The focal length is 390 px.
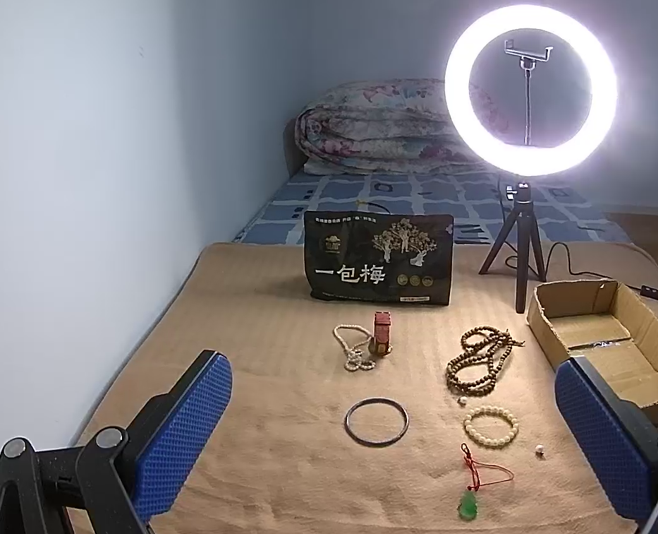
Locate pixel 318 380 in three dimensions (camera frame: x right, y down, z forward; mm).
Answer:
(-16, 145, 486)

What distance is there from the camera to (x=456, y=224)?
0.92 meters

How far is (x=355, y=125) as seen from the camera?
49.66 inches

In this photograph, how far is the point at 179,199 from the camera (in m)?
0.70

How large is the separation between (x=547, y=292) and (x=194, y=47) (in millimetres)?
789

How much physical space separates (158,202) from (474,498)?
635 millimetres

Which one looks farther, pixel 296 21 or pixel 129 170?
pixel 296 21

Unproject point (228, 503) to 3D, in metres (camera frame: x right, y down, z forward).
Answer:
(-0.111, 0.239, 0.335)

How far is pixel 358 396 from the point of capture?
0.46 meters

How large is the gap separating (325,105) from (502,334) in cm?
100.9

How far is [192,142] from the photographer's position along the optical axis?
72.5 centimetres

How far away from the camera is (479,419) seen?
0.40m

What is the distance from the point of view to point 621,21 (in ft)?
3.92

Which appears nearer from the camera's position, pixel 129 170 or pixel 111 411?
pixel 111 411

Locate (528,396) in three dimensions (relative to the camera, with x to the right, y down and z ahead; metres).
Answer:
(0.238, 0.163, 0.413)

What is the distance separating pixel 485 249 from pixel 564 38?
0.46m

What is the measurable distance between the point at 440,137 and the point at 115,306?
112.8 centimetres

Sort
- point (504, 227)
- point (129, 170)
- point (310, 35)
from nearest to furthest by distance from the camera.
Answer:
point (129, 170)
point (504, 227)
point (310, 35)

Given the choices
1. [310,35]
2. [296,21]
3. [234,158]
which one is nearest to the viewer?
[234,158]

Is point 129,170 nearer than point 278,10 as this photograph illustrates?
Yes

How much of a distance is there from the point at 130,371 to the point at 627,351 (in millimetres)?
719

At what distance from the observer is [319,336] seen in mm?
568

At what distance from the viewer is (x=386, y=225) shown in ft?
1.93
